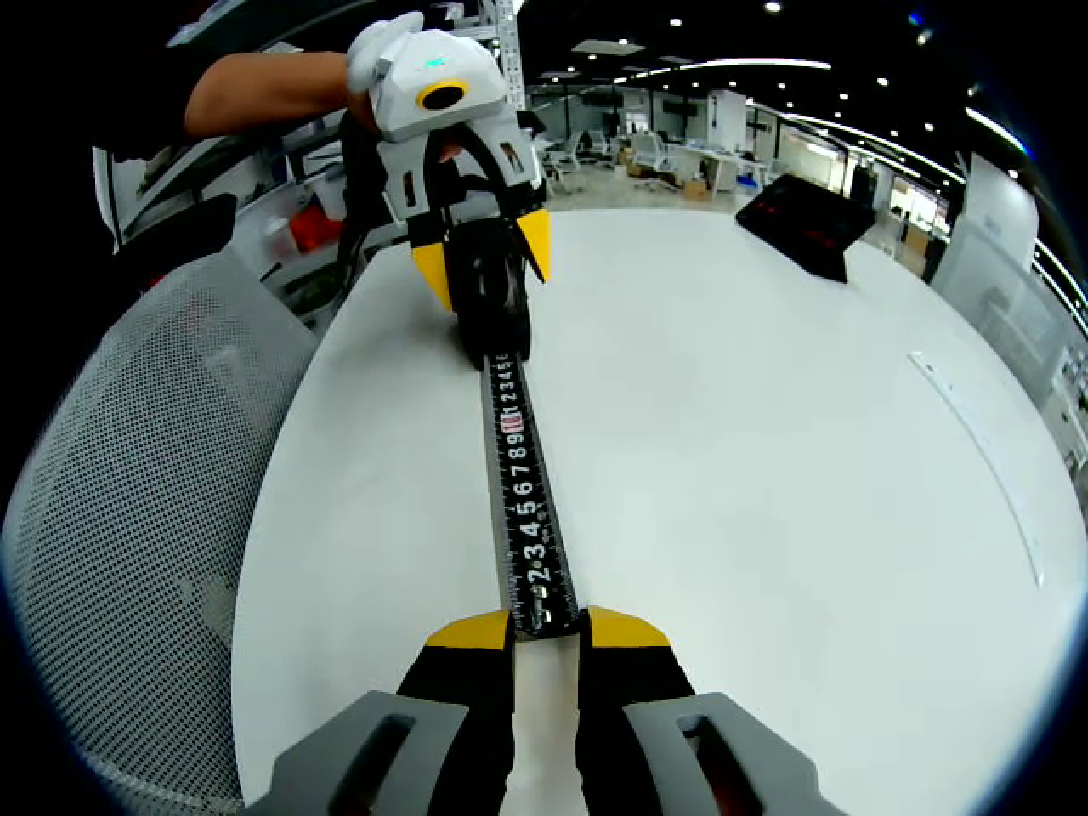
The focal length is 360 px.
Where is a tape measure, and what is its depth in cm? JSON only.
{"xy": [541, 602], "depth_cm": 11.8}
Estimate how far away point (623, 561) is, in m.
0.14
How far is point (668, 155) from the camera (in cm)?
324.8
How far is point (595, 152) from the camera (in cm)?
383.1
